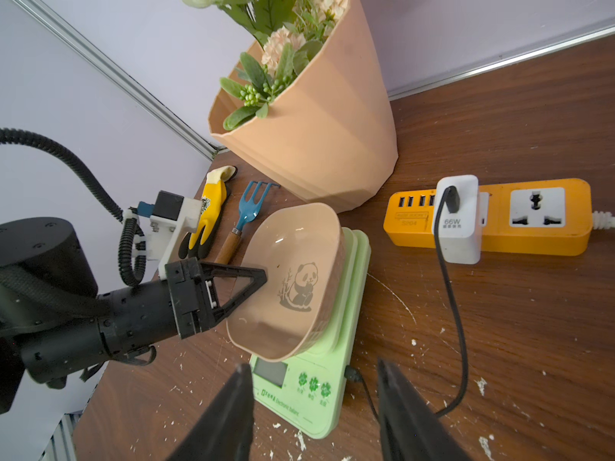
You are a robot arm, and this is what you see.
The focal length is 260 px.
[request] what is distance of the scale at column 309, row 393 to the camera
Report lengths in cm. A rough figure will do. Return JSON.
[reply] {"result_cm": 23}
[request] What's the camera depth reading for the orange power strip at column 496, row 239, in cm? A rough figure will do. Return JSON.
[reply] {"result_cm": 22}
[request] What depth does the camera see the tray at column 293, row 287 at, in cm? A rough figure will do. Return JSON.
[reply] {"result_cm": 29}
[request] What's the as-the-crow-flies distance from the scale at column 309, row 393 to the orange power strip at column 496, row 239, in cm? A rough figure will do. Return JSON.
[reply] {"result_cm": 20}
[request] At what distance from the camera does the white charger at column 459, row 223 appear, in cm? A rough figure will do. Return JSON.
[reply] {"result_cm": 19}
[request] Which one's further back, the surface at column 147, row 328 or the surface at column 500, row 91? Return JSON.
[reply] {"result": "surface at column 500, row 91"}
